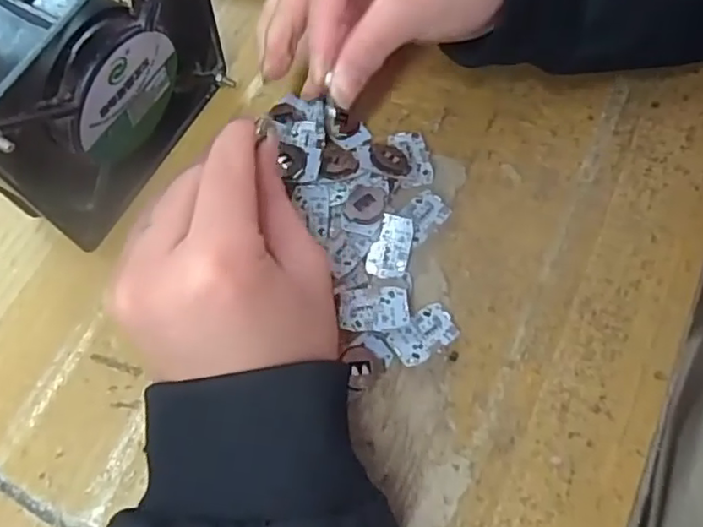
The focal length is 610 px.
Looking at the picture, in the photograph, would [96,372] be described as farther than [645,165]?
No

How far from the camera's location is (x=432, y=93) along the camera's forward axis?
1.044 ft

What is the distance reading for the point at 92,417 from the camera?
262mm

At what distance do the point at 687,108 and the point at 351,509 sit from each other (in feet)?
0.855

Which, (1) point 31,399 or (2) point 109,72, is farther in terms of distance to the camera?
(1) point 31,399

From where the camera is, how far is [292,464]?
0.209m

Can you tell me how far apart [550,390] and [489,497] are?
0.051 meters

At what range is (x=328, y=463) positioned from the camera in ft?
0.694

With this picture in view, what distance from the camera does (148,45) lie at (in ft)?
0.756

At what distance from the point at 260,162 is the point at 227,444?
0.105m

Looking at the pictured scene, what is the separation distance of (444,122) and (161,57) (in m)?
0.147

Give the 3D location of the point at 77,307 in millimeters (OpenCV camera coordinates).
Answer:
(-127, 20, 274)

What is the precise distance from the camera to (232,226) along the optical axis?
0.644ft

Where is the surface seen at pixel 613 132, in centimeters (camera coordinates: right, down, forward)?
(13.0, -6.9, 31.8)

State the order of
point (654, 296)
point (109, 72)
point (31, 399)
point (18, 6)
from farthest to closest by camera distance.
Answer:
1. point (654, 296)
2. point (31, 399)
3. point (109, 72)
4. point (18, 6)

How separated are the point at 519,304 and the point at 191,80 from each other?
0.186 m

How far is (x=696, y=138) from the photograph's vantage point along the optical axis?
31.9cm

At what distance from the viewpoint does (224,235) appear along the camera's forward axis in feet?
0.634

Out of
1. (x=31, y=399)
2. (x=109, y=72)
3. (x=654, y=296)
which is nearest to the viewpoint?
(x=109, y=72)

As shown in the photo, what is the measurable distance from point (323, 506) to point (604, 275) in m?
0.171

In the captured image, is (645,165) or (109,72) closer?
(109,72)

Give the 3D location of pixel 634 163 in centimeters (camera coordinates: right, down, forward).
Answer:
(13.6, -5.2, 31.3)

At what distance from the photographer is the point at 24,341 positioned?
0.884ft
